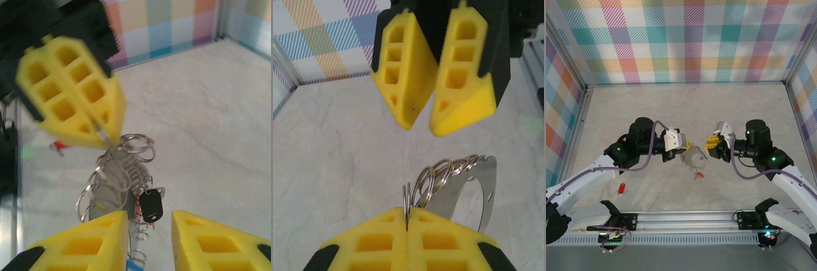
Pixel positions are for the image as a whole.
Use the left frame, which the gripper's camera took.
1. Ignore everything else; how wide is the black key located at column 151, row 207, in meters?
0.013 m
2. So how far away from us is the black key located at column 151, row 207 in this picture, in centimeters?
13.3 cm
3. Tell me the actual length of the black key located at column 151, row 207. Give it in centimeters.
1.9 cm
